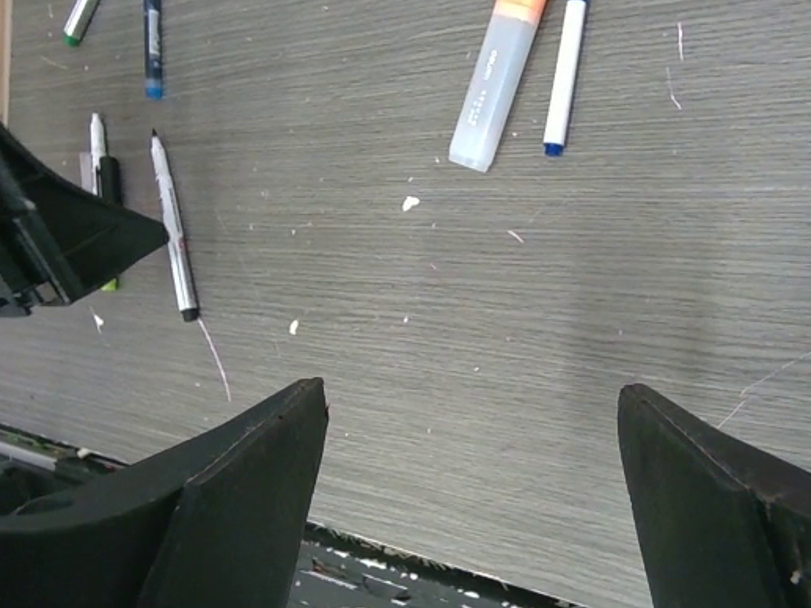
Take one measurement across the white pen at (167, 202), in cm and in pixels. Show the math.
Actual size ≈ 13.4 cm
Endpoints: (153, 131), (191, 320)
Apparent size = √((191 − 153)² + (320 − 131)²) = 193 px
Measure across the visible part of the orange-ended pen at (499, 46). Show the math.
Actual size ≈ 2.1 cm
Endpoints: (485, 42), (527, 55)
Apparent size = √((527 − 485)² + (55 − 42)²) = 44 px
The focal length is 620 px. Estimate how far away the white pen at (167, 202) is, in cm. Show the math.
Depth = focal length × actual size / apparent size = 620 × 13.4 / 193 = 43.0 cm
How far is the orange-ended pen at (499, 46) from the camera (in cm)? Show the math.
Depth = focal length × actual size / apparent size = 620 × 2.1 / 44 = 29.6 cm
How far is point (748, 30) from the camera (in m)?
0.259
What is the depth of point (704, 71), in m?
0.267
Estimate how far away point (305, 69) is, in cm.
36.3
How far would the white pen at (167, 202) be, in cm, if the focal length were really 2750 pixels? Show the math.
Depth = focal length × actual size / apparent size = 2750 × 13.4 / 193 = 190.9 cm
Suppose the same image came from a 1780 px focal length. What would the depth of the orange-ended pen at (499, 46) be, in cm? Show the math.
Depth = focal length × actual size / apparent size = 1780 × 2.1 / 44 = 85.0 cm
